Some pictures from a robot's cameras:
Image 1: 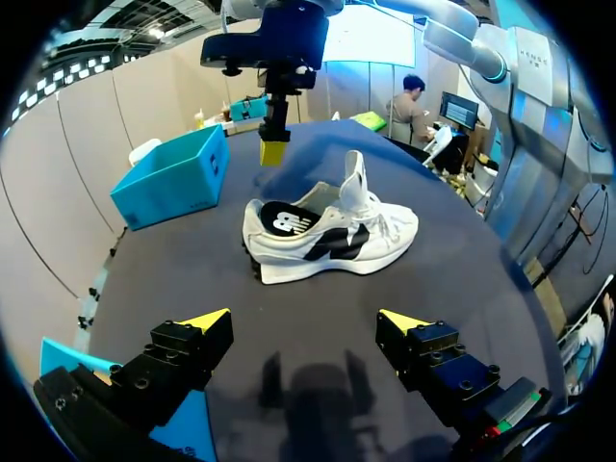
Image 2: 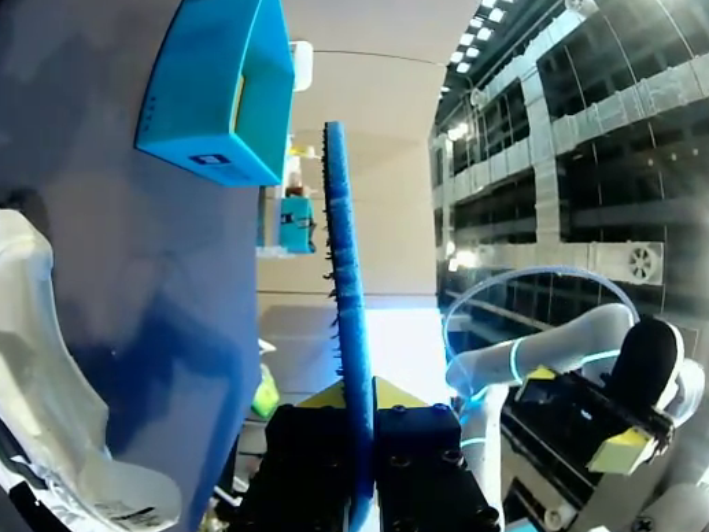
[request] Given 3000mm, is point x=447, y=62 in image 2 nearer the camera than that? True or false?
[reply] true
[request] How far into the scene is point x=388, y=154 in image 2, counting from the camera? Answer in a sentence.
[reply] It's 2518mm away.
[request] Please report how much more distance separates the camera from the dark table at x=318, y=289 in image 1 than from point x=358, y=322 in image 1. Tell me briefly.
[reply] Roughly 43mm.
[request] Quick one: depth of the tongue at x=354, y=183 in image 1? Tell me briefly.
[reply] Roughly 224mm from the viewpoint.
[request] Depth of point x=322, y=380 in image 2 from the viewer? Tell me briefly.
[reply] Approximately 2153mm.
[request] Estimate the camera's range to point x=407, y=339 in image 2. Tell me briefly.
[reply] About 1995mm from the camera.
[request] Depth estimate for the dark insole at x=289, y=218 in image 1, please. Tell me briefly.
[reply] 285mm.
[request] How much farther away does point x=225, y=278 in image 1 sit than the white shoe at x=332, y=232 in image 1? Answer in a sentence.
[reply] It's 56mm deeper.
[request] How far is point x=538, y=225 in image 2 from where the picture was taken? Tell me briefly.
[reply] Estimated at 4229mm.
